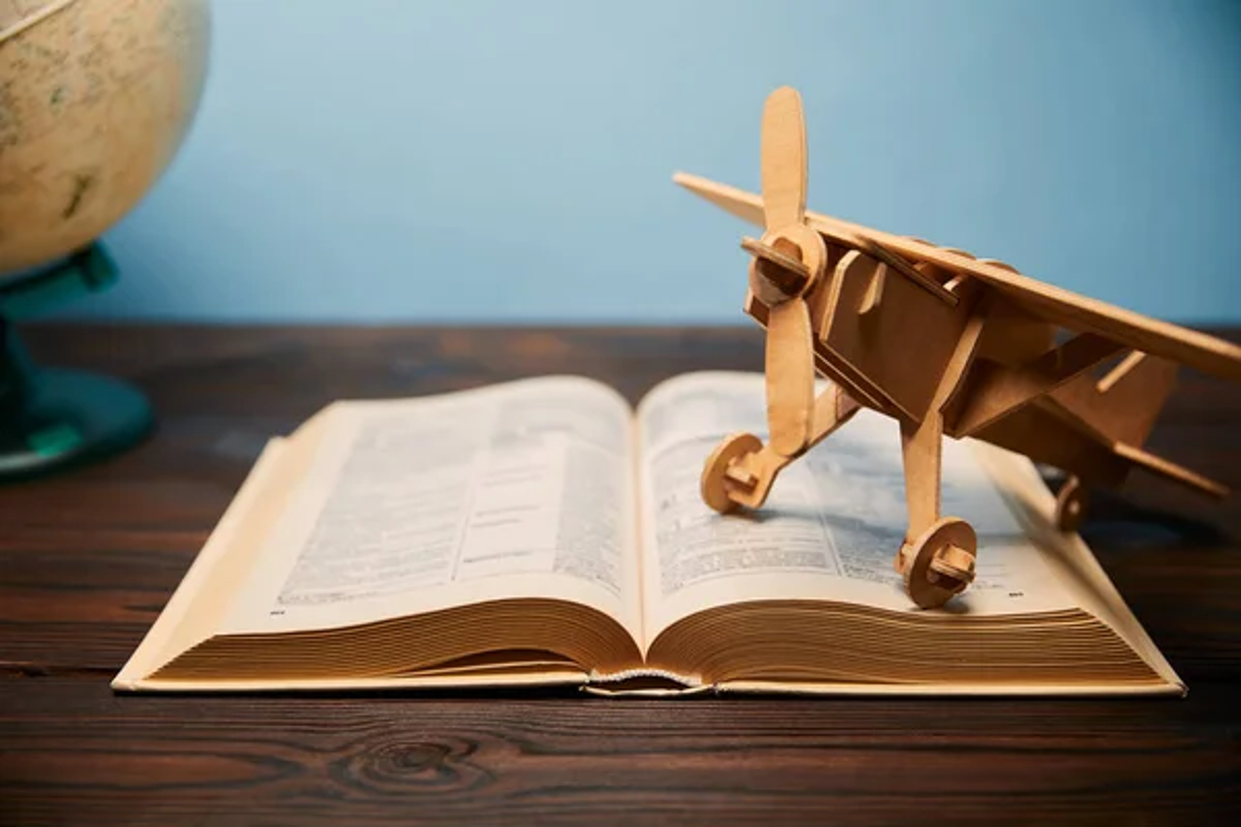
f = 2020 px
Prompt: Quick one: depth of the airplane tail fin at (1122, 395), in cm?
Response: The camera is 69.6 centimetres from the airplane tail fin at (1122, 395).

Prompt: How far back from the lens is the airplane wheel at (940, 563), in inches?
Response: I'd estimate 24.7 inches.

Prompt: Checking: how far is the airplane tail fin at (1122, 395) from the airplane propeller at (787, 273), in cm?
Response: Approximately 15.4 centimetres.

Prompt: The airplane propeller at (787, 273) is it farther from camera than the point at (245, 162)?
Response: no

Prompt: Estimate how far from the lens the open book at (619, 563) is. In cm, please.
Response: Approximately 66.2 centimetres.

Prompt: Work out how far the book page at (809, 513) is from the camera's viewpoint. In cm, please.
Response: Maybe 69.1 centimetres.

